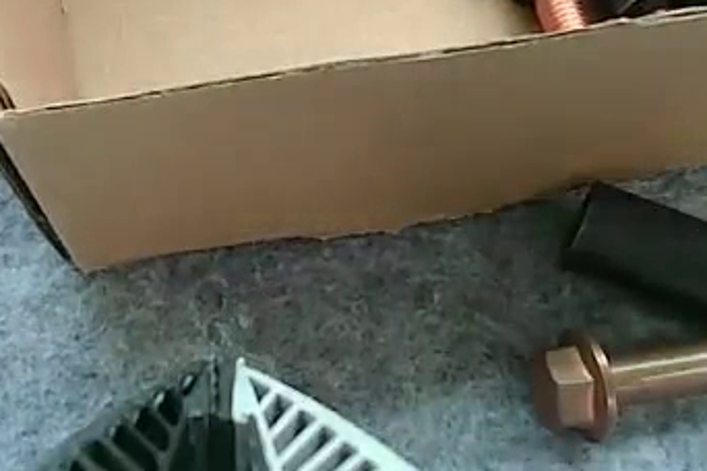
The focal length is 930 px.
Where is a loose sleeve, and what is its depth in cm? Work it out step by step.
Position in the image: (668, 250)
Endpoints: (653, 301), (685, 213)
Apparent span = √((685 − 653)² + (301 − 213)²) = 94 px
Real span ≈ 1.7 cm
Depth = focal length × real span / apparent span = 930 × 1.7 / 94 = 16.8 cm
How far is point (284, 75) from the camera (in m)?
0.133
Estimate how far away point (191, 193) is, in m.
0.158
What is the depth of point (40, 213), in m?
0.160
